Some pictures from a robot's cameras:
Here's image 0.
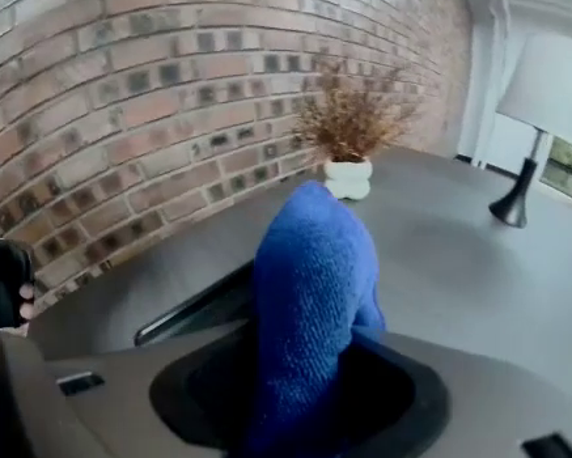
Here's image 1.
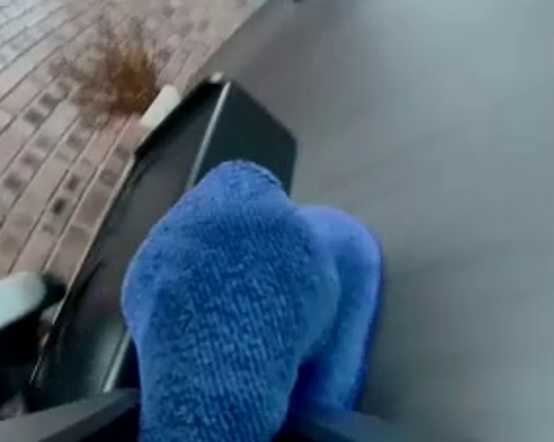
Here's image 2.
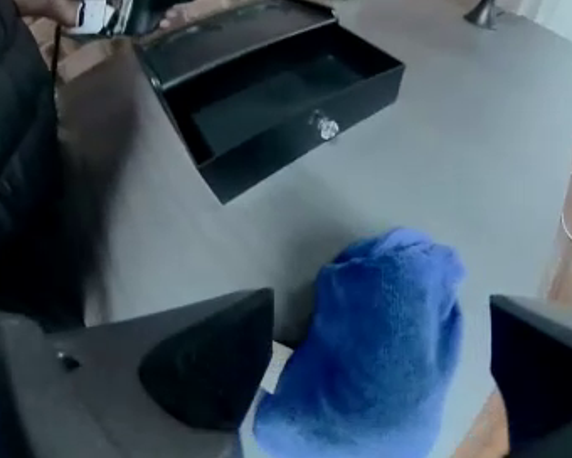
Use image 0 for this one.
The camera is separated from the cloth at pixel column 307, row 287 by 8.5 cm.
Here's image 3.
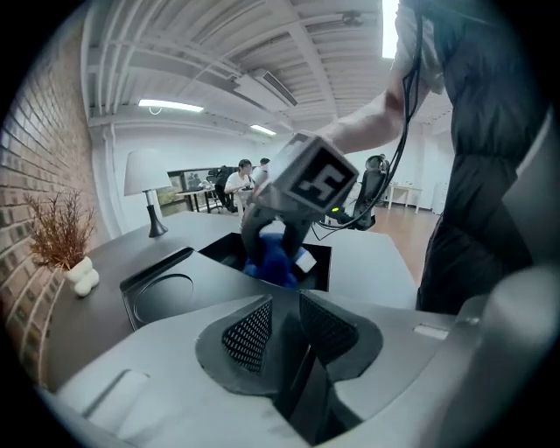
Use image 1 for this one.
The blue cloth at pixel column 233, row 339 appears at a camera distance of 7.6 cm.
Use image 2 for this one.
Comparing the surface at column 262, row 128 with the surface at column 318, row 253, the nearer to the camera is the surface at column 318, row 253.
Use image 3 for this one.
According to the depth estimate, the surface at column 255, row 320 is 7.8 cm from the camera.
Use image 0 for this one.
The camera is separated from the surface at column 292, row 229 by 10.2 cm.
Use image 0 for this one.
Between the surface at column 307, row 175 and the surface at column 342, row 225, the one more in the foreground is the surface at column 342, row 225.
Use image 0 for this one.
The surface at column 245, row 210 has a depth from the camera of 42.9 cm.
